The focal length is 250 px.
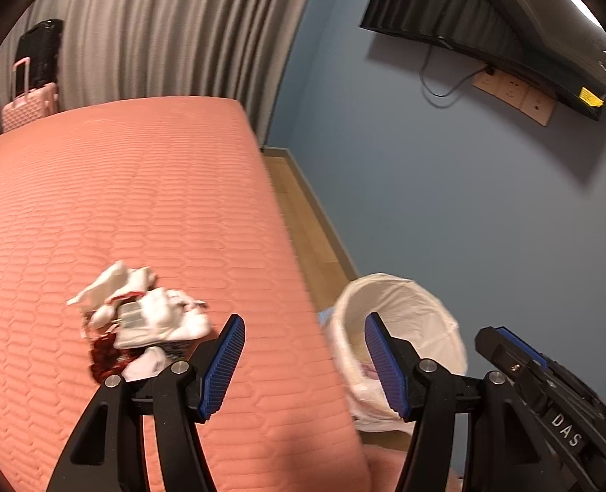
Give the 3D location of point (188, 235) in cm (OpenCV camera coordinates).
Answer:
(-18.5, -1.8, 37.2)

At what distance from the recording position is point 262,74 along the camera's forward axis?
131.7 centimetres

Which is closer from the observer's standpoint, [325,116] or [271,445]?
[271,445]

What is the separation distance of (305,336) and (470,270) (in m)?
0.526

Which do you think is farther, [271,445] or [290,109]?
[290,109]

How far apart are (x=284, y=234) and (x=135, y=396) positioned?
0.400 meters

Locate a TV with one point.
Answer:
(522, 34)

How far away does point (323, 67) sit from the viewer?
3.921 feet

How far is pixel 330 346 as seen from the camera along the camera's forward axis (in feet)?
1.054

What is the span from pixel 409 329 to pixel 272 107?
5.212 feet

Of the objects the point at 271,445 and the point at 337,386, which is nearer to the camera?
the point at 271,445

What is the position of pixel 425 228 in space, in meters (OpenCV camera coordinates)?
(0.387, -0.058, 0.718)

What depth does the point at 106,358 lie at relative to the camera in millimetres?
190

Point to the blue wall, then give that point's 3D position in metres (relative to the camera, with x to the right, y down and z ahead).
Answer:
(441, 191), at (0.413, -0.166, 0.650)

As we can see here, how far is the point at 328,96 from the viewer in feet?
3.876

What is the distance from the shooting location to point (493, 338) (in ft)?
0.357

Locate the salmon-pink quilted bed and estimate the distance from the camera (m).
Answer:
[138,199], 0.395 m

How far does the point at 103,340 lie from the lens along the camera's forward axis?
19.6 cm

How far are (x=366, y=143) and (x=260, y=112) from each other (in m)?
0.942

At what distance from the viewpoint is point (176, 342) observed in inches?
8.77
